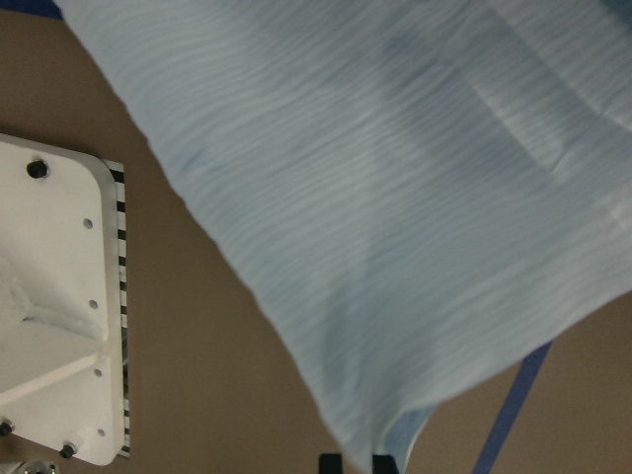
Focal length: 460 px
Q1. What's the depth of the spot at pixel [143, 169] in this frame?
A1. It's about 0.270 metres away.

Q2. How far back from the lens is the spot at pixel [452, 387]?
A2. The spot at pixel [452, 387] sits about 0.224 metres away.

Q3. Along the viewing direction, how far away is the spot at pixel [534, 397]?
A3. Its depth is about 0.266 metres.

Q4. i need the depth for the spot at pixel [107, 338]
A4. 0.314 metres.

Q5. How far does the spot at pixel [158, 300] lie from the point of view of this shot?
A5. Depth: 0.305 metres.

